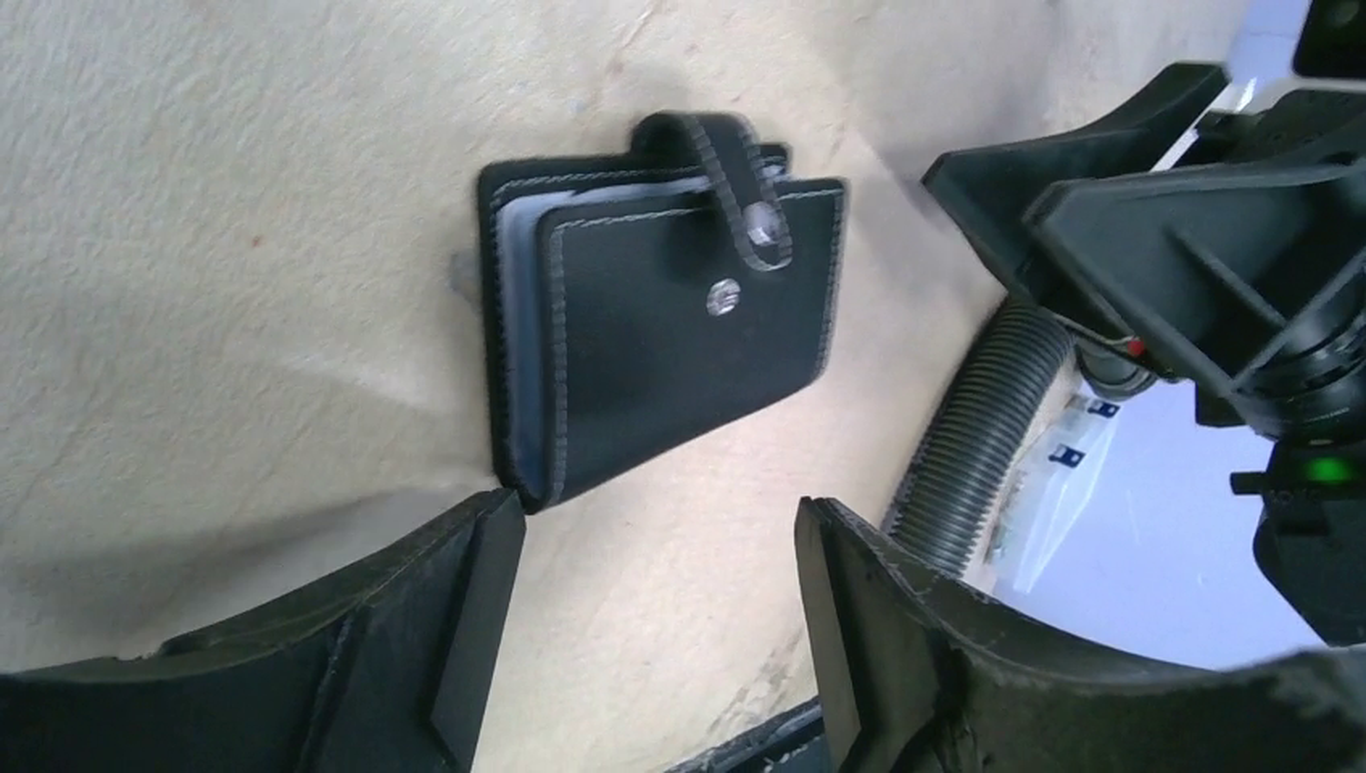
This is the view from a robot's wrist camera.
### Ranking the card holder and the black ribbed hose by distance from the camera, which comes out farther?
the black ribbed hose

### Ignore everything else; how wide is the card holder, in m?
0.074 meters

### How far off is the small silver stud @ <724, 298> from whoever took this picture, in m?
0.173 meters

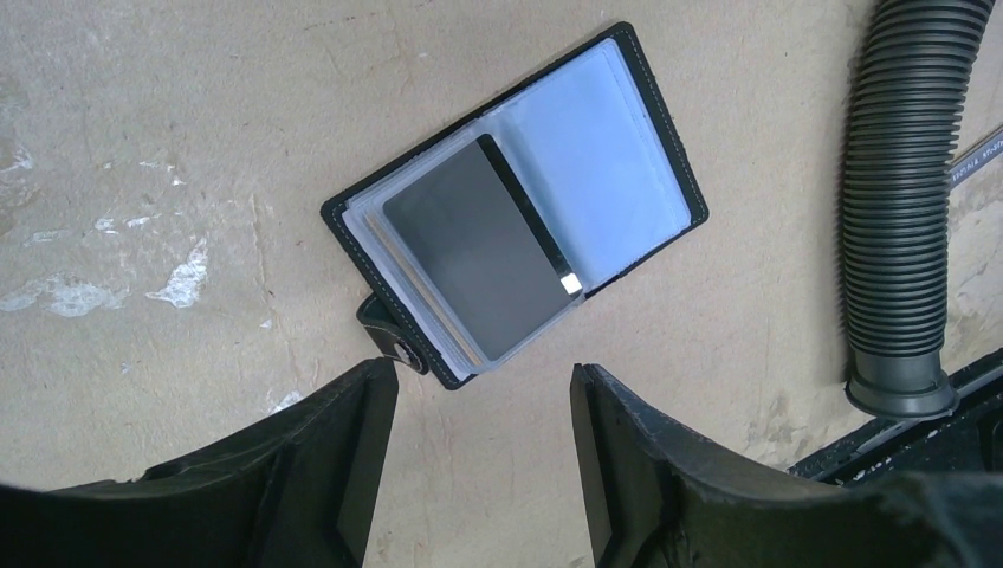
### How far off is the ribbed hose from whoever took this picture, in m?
0.241 meters

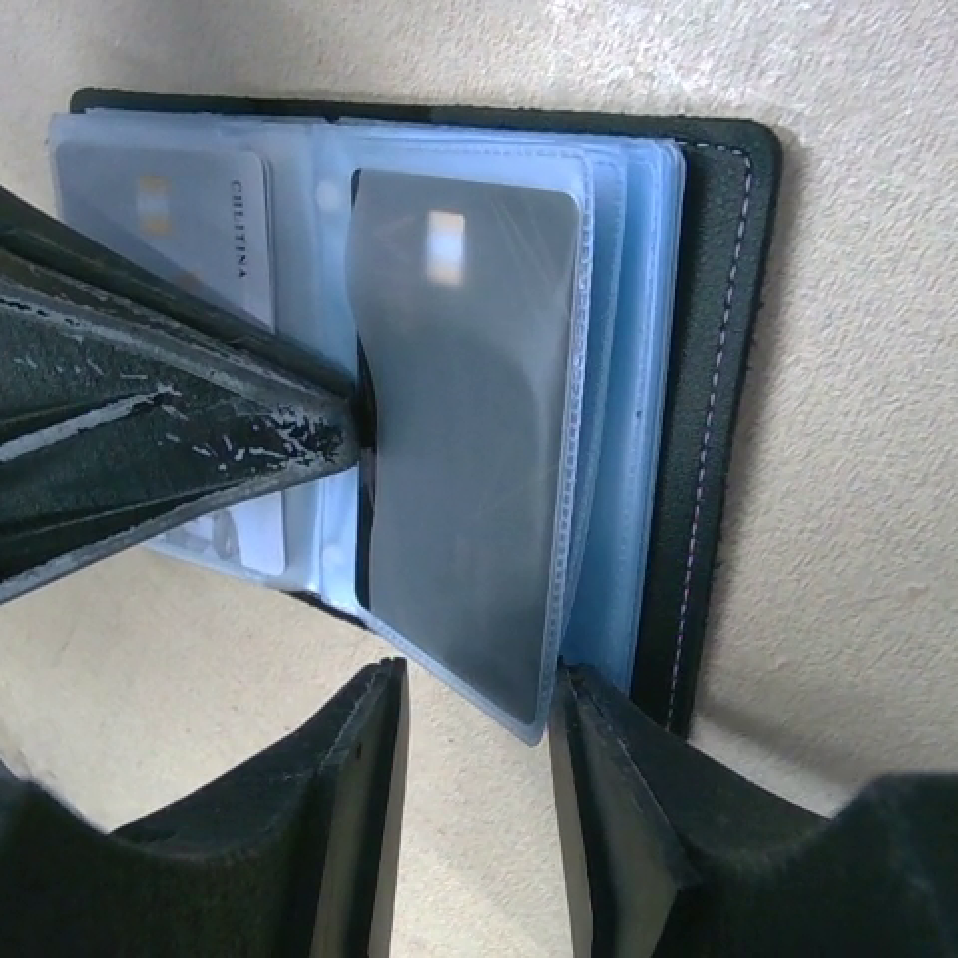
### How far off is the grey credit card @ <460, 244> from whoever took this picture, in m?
0.134 meters

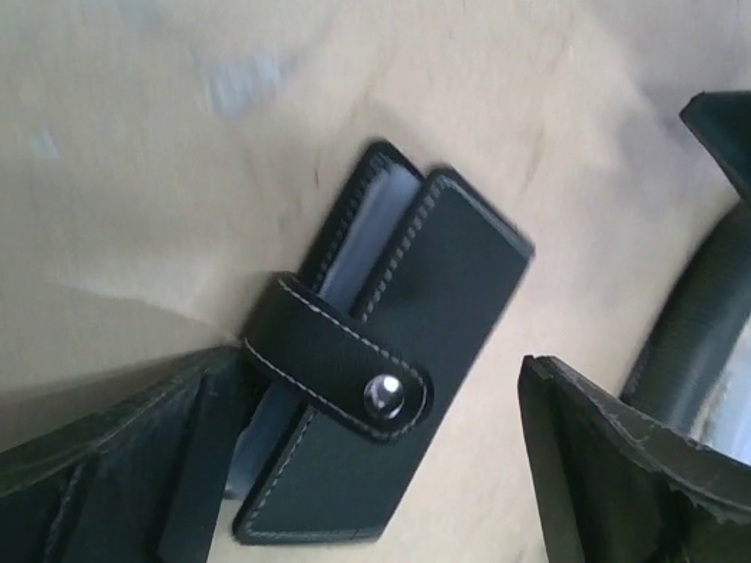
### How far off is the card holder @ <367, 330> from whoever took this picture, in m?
0.160 meters

